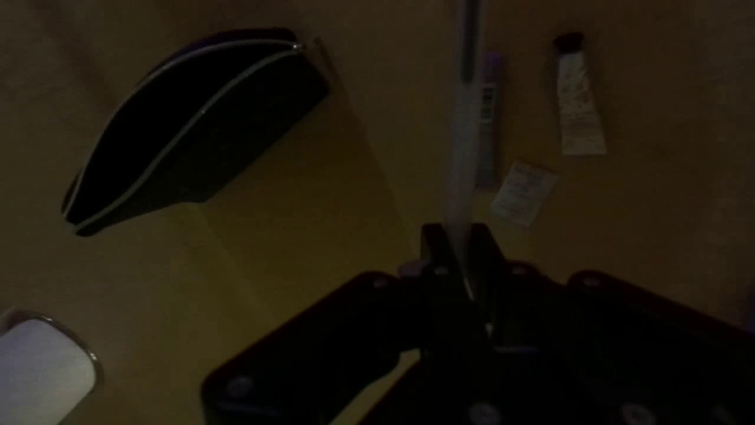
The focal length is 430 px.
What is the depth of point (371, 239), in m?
0.37
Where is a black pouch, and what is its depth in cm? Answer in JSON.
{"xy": [254, 126], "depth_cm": 28.4}
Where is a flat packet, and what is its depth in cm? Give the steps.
Location: (524, 193)
Opposite edges: (508, 221), (538, 165)
Apparent size = sqrt((538 - 508)**2 + (221 - 165)**2) = 64 px
Physical size ~ 4.8 cm
Distance = focal length * physical size / apparent size = 430 * 4.8 / 64 = 32.2 cm
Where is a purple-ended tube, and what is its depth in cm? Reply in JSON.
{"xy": [486, 138], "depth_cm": 29.7}
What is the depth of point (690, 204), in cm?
29.2
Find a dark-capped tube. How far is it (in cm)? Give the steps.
Location: (581, 111)
Opposite edges: (571, 32), (584, 155)
Apparent size = sqrt((584 - 571)**2 + (155 - 32)**2) = 124 px
Physical size ~ 8.1 cm
Distance = focal length * physical size / apparent size = 430 * 8.1 / 124 = 28.1 cm
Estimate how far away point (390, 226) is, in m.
0.36
